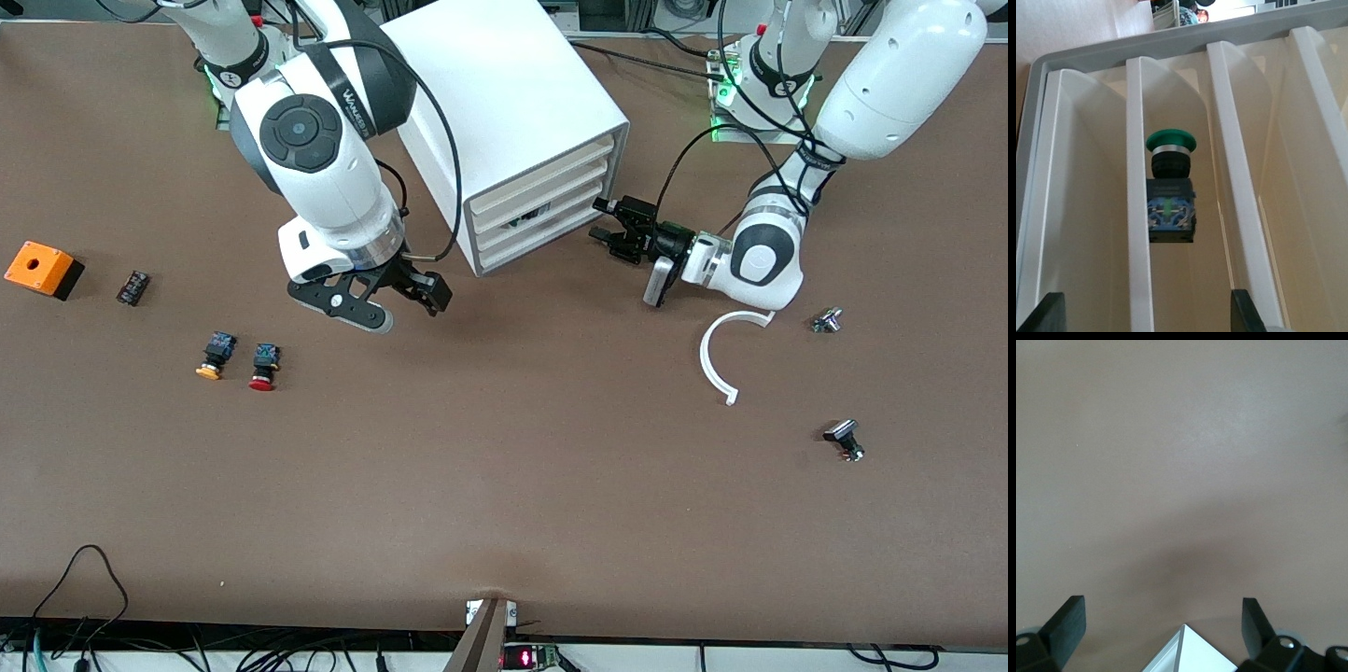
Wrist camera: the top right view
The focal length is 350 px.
Q1. Compute the x-y correction (gripper frame, no approach) needed to point the gripper at the green-capped button at (1170, 183). [centimeters] No need to be exact. Leave out the unit. Use signs: + is right and up.
A1. 1, 5

Q2. Would a 3 cm advance of the TCP along its approach vector fall short of the green-capped button at (1170, 183)? (Y/N)
A2. Y

